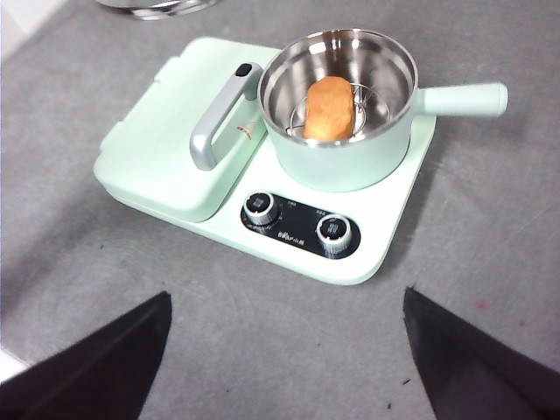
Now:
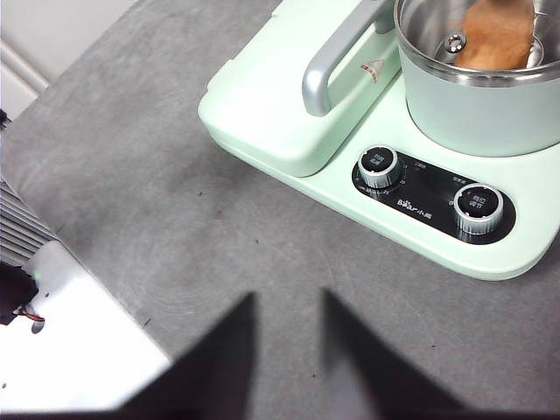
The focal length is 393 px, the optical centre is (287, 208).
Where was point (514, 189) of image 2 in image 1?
[357, 215]
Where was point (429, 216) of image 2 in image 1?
[302, 243]
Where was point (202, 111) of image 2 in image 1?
[98, 171]
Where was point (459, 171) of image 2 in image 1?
[319, 206]
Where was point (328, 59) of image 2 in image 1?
[209, 126]
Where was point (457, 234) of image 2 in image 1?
[324, 254]
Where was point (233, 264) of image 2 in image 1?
hidden
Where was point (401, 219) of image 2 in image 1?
[282, 247]
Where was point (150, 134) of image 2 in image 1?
[41, 193]
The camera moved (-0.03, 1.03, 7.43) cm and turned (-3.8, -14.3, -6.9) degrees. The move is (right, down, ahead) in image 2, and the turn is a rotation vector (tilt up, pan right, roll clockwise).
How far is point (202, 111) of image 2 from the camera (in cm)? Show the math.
Match in image 1: (98, 171)
Lens distortion: small
Corrected for the turn = (98, 171) rotated by (3.8, 14.3, 6.9) degrees = (213, 133)
Parallax in y = 133 − 111 = 22 px
Pixels from centre = 133 − 208 = -75 px
Depth = (focal length × move down − pixels from centre × move ahead) ÷ parallax = (393 × 1.03 − (-75) × 7.43) ÷ 22 = (404.79 − (-557.25)) ÷ 22 = 962.04 ÷ 22 = 43.7 cm
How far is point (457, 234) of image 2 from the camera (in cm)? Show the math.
Match in image 1: (324, 254)
Lens distortion: small
Corrected for the turn = (324, 254) rotated by (3.8, 14.3, 6.9) degrees = (422, 240)
Parallax in x = 422 − 457 = -35 px
Pixels from centre = 422 − 287 = 135 px
Depth = (focal length × move right − pixels from centre × move ahead) ÷ parallax = (393 × (-0.03) − 135 × 7.43) ÷ (-35) = (-11.79 − 1003.05) ÷ (-35) = -1014.84 ÷ (-35) = 29.0 cm
